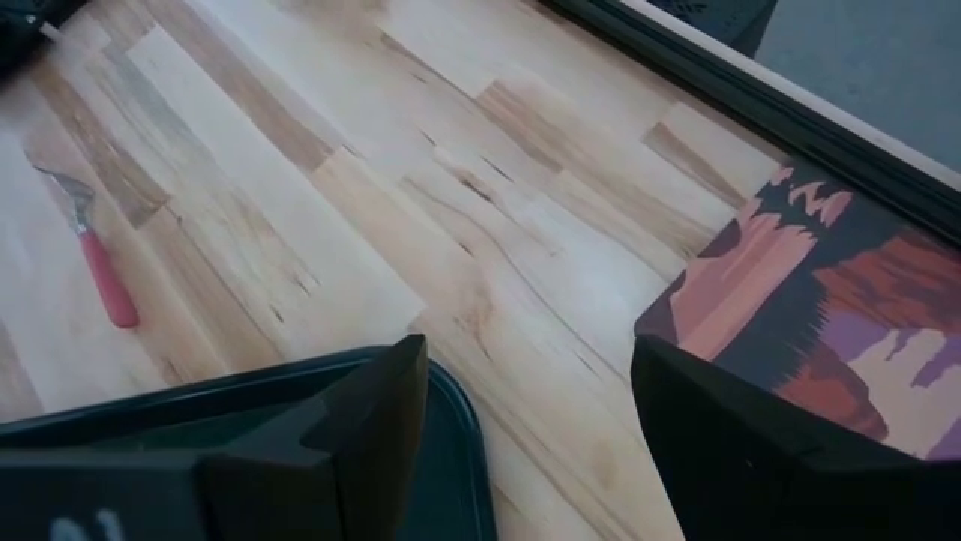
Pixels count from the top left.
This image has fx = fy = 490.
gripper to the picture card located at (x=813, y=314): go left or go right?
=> right
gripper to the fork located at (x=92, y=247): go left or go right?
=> left
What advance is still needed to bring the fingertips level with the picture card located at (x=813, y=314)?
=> 15.3cm
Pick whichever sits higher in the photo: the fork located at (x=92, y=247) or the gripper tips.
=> the fork located at (x=92, y=247)
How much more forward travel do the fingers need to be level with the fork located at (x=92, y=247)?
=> 28.9cm
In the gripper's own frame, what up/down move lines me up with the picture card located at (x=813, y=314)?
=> down: 6.1cm
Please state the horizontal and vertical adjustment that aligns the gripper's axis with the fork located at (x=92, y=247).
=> left: 33.8cm, down: 6.4cm
